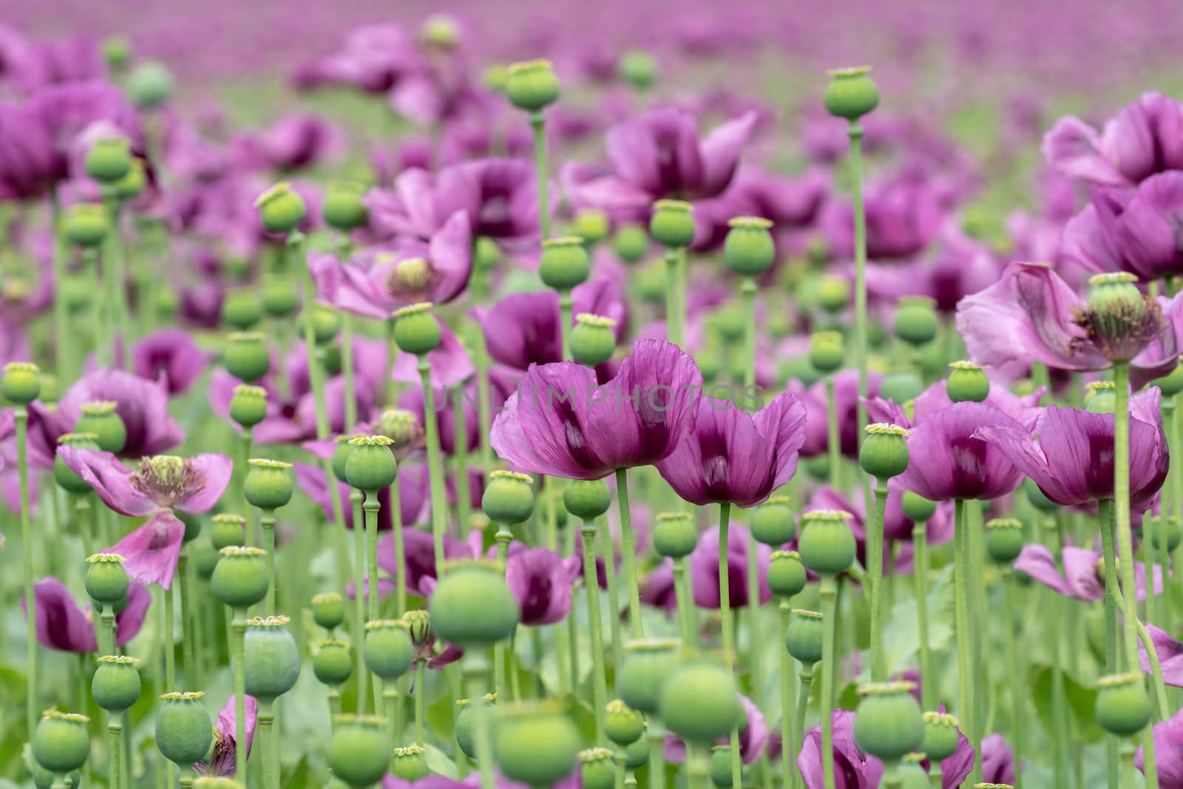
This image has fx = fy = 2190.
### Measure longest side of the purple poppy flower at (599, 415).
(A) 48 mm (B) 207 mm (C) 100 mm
C

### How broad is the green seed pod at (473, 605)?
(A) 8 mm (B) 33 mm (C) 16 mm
B

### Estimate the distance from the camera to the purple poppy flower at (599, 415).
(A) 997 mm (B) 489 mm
A

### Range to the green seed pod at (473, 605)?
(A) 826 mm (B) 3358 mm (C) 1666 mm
A

